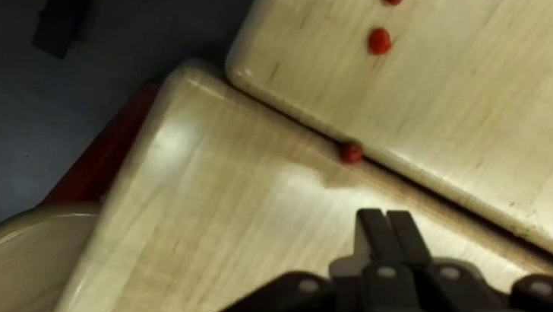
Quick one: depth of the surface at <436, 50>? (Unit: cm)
19.7 centimetres
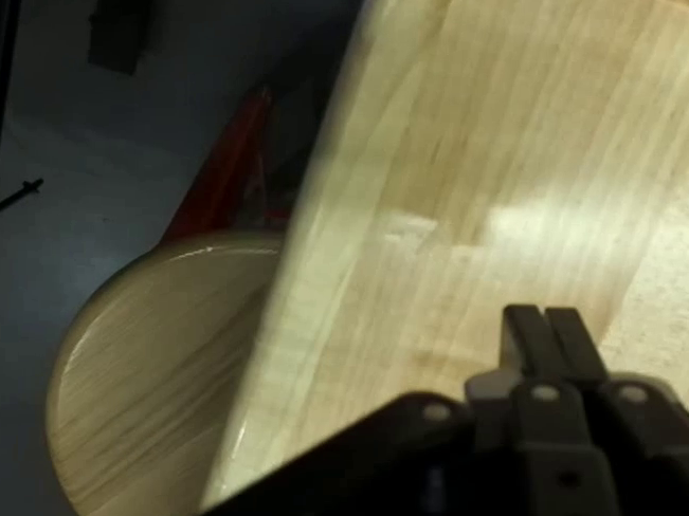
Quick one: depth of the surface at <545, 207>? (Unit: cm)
21.6 centimetres
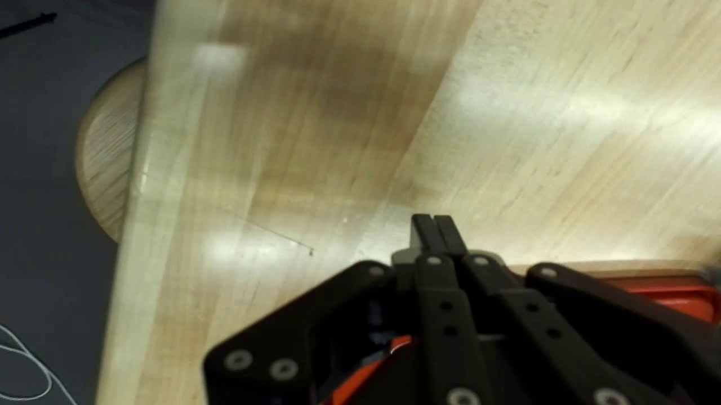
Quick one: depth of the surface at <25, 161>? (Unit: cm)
119.2 centimetres
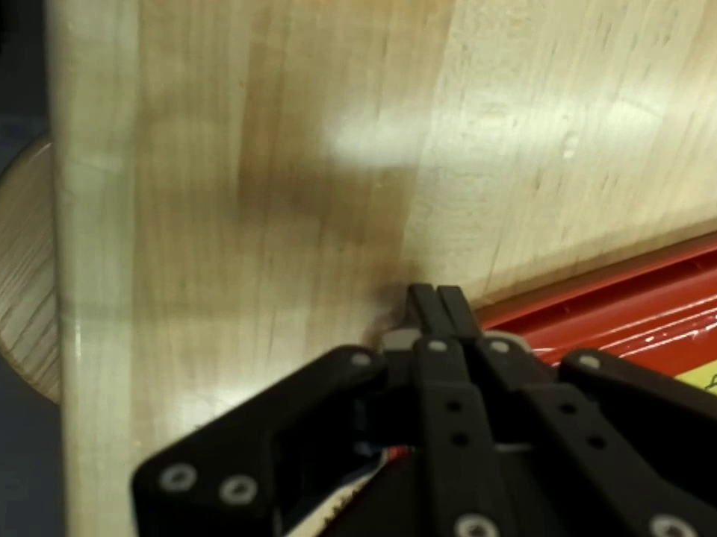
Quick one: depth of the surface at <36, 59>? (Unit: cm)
98.8 centimetres
